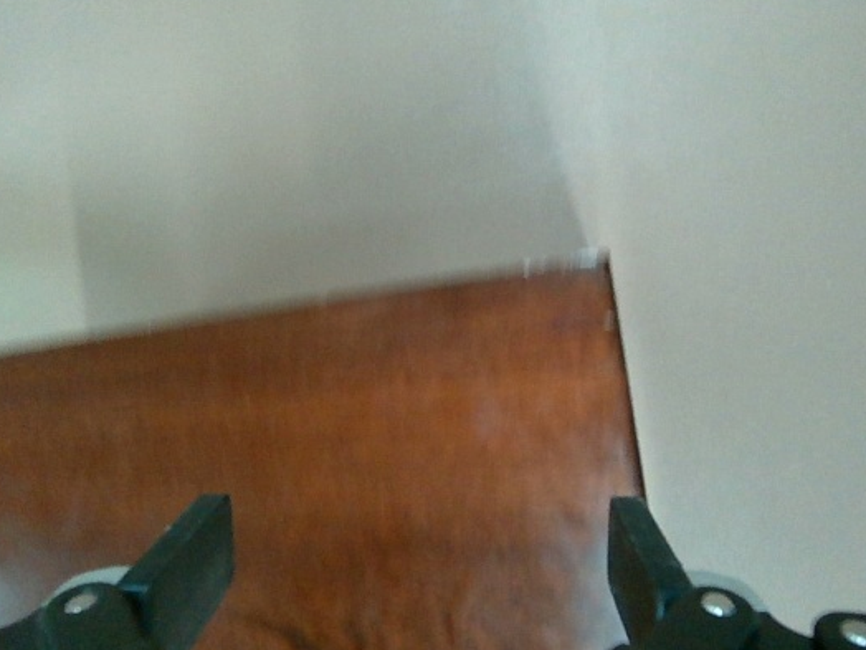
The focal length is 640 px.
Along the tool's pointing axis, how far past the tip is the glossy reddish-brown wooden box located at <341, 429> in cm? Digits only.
9.1
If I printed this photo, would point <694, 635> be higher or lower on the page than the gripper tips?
lower
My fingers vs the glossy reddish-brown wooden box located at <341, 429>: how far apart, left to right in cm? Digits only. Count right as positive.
-3.7
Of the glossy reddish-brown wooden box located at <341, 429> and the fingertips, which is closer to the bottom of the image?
the fingertips
